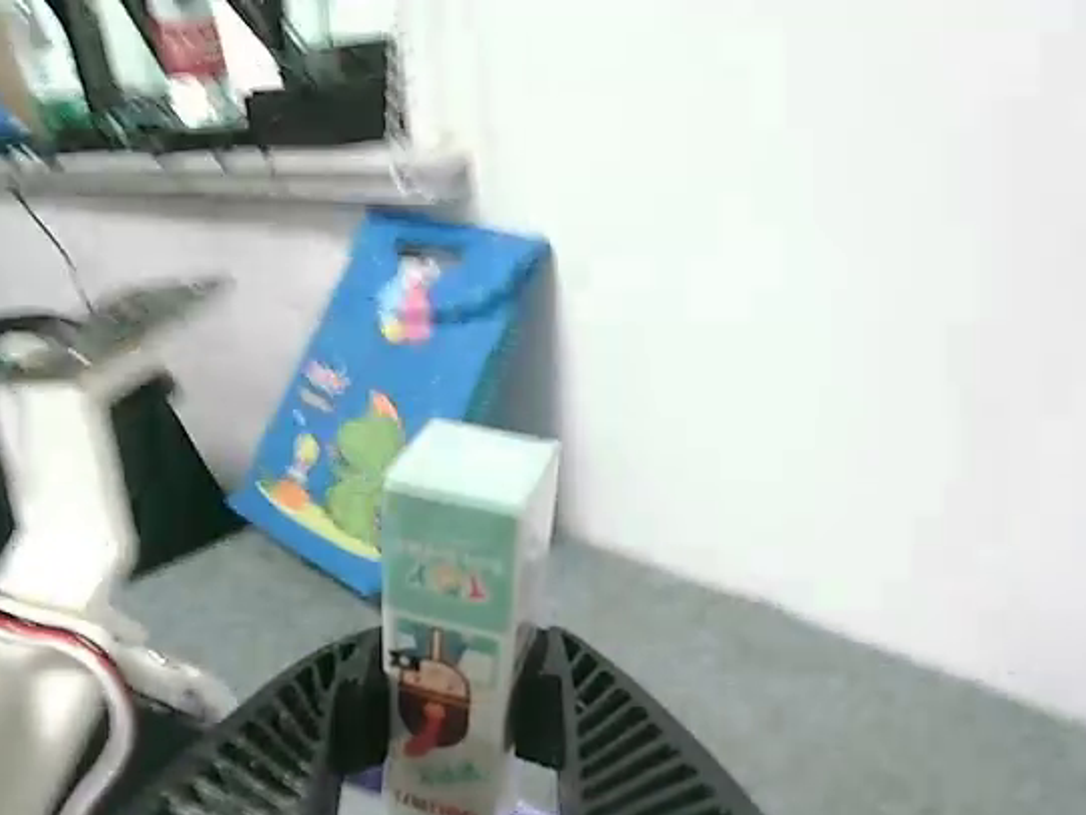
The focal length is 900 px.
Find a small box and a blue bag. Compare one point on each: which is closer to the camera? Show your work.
Small box: at (468, 496), depth ≈ 10.6 cm
Blue bag: at (410, 340), depth ≈ 63.7 cm
Depths: 10.6 < 63.7
Answer: small box
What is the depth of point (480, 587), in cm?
11.2
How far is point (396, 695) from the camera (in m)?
0.123
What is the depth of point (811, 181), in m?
0.470
